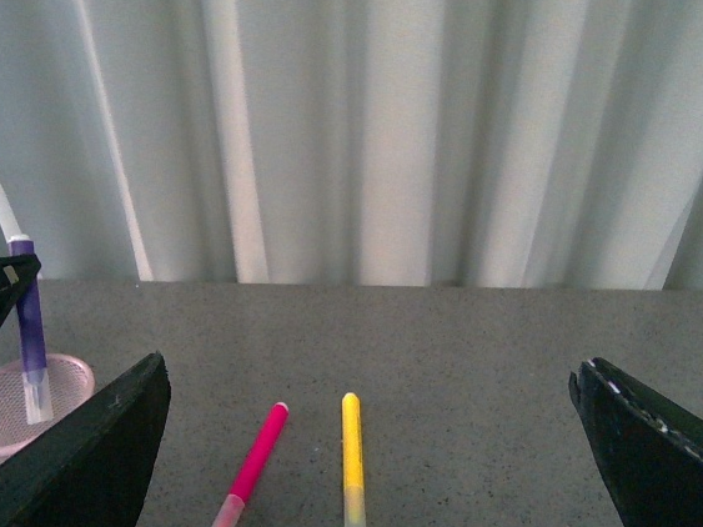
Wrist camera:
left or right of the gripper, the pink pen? left
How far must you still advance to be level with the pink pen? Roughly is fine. 16 cm
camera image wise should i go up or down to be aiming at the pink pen down
